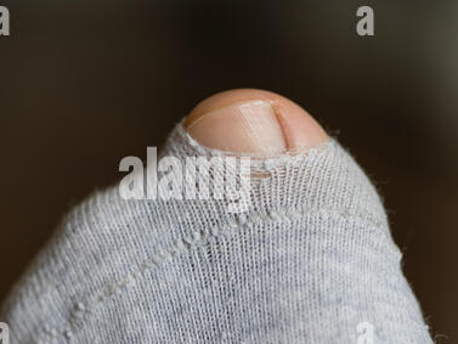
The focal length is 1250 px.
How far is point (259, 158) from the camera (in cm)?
23.2
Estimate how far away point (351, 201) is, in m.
0.230
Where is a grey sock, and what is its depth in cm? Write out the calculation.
Location: (225, 277)
Edge pixels: (6, 303), (400, 263)
Apparent size = sqrt((400 - 6)**2 + (303 - 263)**2) = 396 px
Actual size ~ 7.2 cm
Depth = focal length * actual size / apparent size = 1250 * 7.2 / 396 = 22.7 cm
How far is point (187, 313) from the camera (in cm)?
22.6
